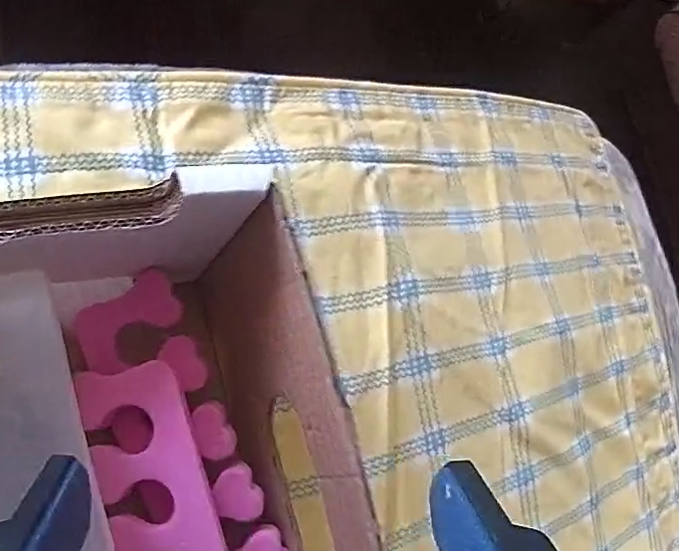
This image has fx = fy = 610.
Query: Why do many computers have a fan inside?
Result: The fan moves air through the computer to keep its parts from overheating.
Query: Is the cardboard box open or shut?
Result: The cardboard box is open at the top.
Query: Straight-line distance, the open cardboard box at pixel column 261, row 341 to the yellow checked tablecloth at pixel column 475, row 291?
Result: 0.122 m
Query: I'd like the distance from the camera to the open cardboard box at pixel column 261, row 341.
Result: 0.164 m
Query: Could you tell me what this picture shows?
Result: Two blue gripper fingers are above an open cardboard box holding pink foam-like pieces, on a table with a yellow and blue checked cloth.
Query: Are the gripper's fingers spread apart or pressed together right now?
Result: Spread apart, so it's open.
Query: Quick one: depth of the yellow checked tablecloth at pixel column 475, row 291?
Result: 0.257 m
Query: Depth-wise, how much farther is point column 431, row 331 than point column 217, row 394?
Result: 0.053 m
